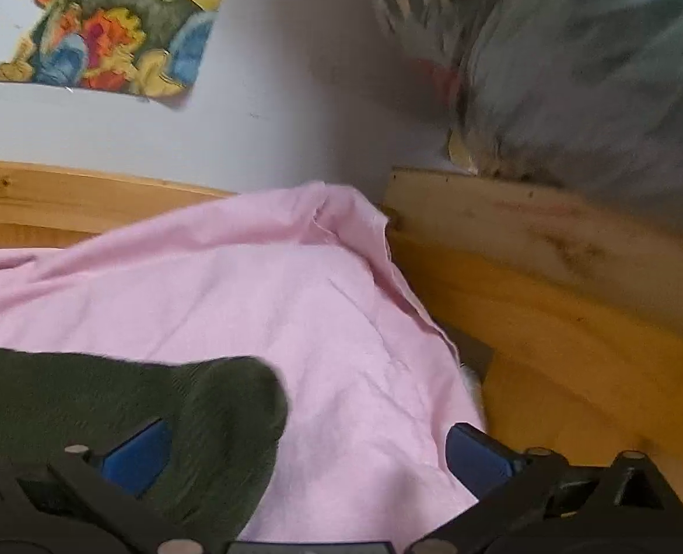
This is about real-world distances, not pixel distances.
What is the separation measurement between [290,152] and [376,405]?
35.4cm

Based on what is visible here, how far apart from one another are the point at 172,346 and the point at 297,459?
4.08 inches

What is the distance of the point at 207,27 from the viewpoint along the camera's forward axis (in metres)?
0.414

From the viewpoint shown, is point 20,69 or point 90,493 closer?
point 90,493

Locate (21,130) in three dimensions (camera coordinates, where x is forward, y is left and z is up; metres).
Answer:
(0.352, 0.331, 0.167)

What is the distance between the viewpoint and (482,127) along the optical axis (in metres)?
0.309

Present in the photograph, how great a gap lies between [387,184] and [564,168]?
0.262 meters

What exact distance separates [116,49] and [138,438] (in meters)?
0.444

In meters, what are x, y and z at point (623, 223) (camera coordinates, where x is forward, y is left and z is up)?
(0.247, -0.188, 0.040)

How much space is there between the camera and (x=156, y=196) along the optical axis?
378 millimetres

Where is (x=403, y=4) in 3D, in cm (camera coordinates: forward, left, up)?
(33.0, -5.8, 24.2)

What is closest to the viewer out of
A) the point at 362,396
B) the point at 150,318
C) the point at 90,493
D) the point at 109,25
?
the point at 90,493

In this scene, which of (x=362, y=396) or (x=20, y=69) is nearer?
(x=362, y=396)

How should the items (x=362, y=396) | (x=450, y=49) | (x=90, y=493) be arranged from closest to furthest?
(x=90, y=493), (x=362, y=396), (x=450, y=49)

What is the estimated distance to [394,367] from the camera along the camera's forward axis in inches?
9.96

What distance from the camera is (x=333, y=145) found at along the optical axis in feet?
1.678

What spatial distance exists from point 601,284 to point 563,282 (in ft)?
0.103

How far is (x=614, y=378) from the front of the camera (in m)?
0.218

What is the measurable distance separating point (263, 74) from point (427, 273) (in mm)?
291

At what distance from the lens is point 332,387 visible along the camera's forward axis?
0.224 metres

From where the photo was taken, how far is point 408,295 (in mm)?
320

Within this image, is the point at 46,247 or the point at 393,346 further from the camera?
the point at 46,247

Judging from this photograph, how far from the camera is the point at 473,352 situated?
319mm
